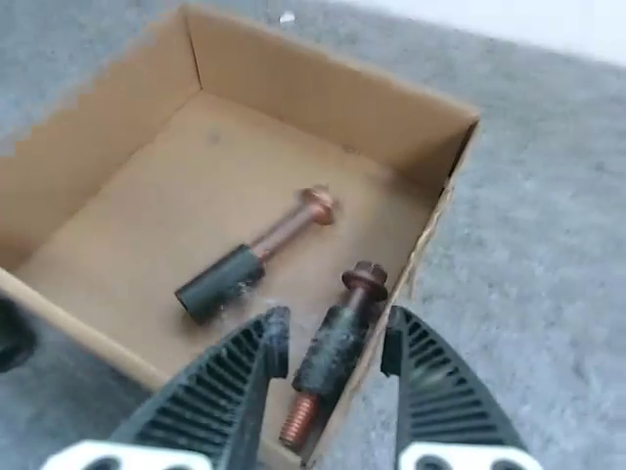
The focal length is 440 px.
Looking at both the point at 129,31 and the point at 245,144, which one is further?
the point at 129,31

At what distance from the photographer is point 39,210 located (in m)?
0.19

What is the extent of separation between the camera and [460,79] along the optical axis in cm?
27.3

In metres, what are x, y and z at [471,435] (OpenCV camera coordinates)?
(0.027, 0.036, 0.081)

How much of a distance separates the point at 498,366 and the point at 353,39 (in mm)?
220

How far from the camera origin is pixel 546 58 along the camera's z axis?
0.940ft

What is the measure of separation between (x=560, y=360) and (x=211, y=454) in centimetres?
15.7

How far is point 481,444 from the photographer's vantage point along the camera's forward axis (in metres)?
0.08

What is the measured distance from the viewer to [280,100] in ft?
0.79

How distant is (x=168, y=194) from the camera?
0.22 metres

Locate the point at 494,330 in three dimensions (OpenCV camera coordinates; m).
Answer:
(0.072, 0.040, 0.188)

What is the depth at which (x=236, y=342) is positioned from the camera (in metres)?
0.11

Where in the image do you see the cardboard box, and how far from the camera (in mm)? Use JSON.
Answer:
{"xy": [323, 93], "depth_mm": 221}

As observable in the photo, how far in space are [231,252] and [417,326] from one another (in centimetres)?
10.2

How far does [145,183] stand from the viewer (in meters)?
0.22

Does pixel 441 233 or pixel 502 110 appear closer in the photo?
pixel 441 233

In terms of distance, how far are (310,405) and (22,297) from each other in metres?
0.10

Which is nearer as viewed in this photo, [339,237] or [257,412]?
[257,412]
